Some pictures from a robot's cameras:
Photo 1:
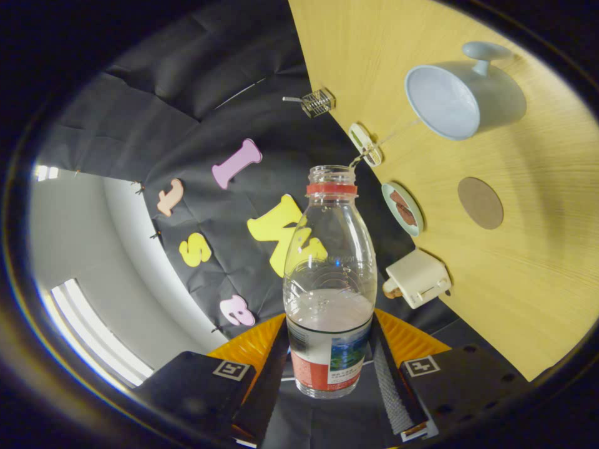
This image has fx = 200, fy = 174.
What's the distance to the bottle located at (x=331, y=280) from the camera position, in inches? 3.8 in.
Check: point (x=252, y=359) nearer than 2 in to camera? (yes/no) No.
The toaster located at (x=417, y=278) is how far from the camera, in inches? 19.0 in.
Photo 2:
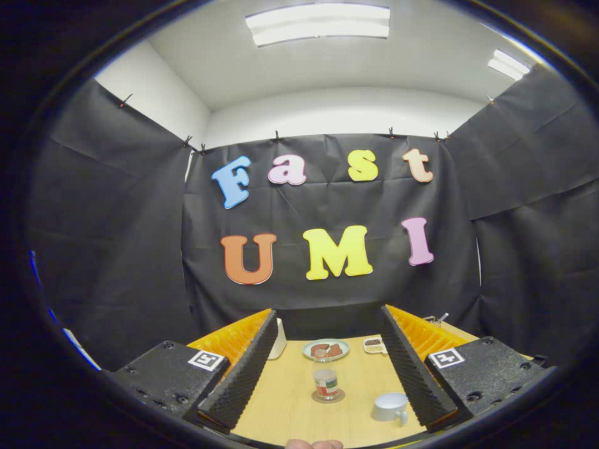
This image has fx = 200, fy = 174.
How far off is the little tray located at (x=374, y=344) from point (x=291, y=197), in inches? 39.4 in.
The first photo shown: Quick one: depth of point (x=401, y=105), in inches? 10.7 in.
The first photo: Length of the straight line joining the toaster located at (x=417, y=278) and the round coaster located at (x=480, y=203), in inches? 13.5 in.
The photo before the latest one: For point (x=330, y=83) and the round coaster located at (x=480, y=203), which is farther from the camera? Point (x=330, y=83).
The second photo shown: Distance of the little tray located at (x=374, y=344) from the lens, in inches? 26.6 in.
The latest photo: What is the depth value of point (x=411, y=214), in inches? 43.3 in.
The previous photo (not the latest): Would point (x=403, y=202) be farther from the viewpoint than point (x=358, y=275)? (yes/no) Yes.
